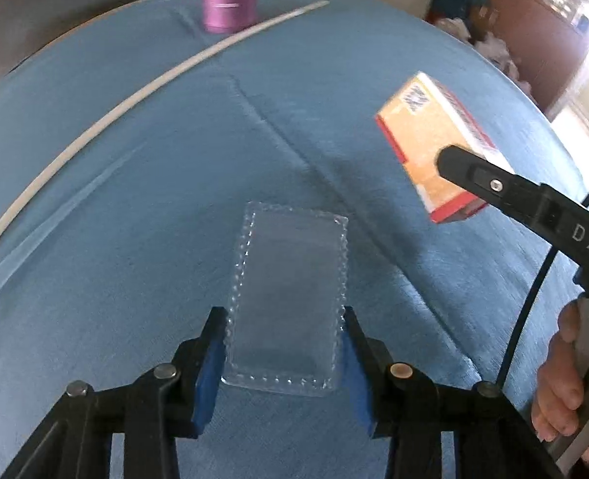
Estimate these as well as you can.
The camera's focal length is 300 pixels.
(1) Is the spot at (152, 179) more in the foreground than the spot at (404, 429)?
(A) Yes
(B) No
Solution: B
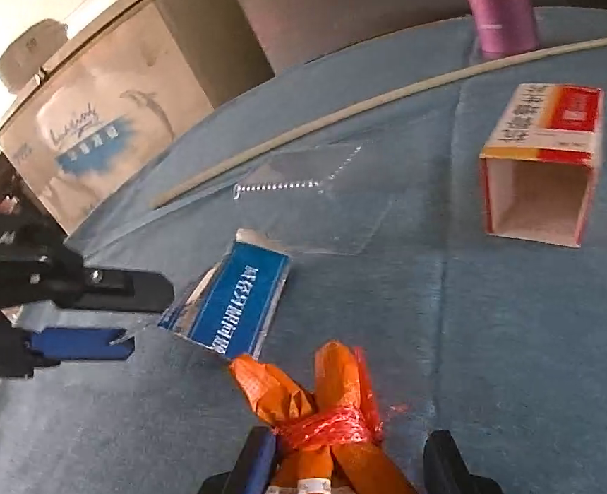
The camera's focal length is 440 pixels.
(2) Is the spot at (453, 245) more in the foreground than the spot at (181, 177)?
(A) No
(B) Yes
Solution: B
